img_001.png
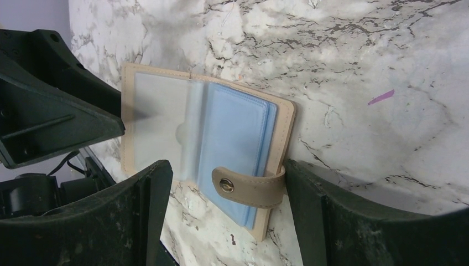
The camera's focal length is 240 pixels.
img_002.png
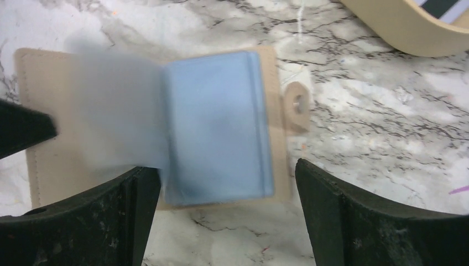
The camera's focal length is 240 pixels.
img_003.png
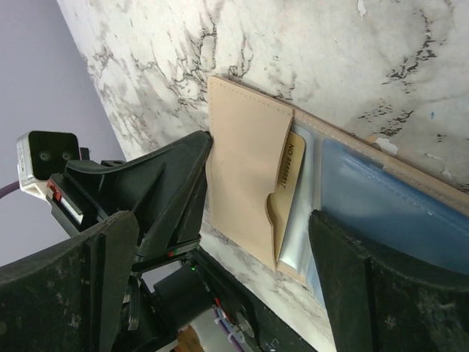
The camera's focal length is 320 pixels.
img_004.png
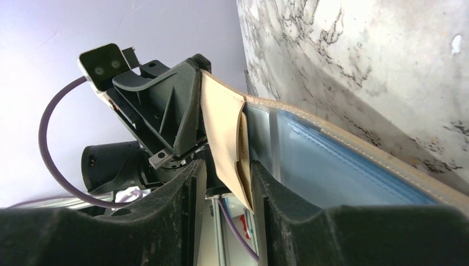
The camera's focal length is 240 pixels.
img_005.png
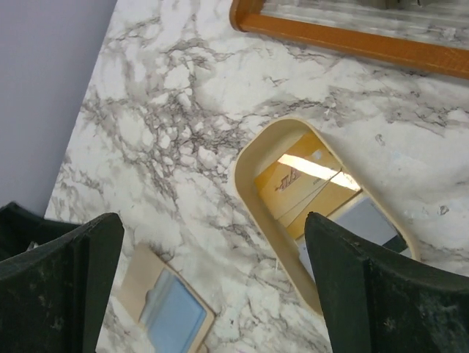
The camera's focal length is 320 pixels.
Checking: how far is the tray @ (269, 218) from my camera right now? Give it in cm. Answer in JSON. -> {"estimate_cm": 33.3}
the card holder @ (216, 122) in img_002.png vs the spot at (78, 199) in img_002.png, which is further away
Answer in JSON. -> {"estimate": "card holder @ (216, 122) in img_002.png"}
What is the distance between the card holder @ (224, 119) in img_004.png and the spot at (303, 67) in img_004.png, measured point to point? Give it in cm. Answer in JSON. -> {"estimate_cm": 7.3}
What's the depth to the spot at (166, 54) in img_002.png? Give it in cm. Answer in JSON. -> {"estimate_cm": 17.7}
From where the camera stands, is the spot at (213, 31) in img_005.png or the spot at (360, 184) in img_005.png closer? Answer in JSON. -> {"estimate": "spot at (360, 184) in img_005.png"}
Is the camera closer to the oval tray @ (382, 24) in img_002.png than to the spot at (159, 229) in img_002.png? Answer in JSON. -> {"estimate": true}
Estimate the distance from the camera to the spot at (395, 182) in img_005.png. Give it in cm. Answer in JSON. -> {"estimate_cm": 28.6}
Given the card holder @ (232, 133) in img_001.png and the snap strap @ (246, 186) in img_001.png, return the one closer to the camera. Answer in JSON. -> {"estimate": "snap strap"}
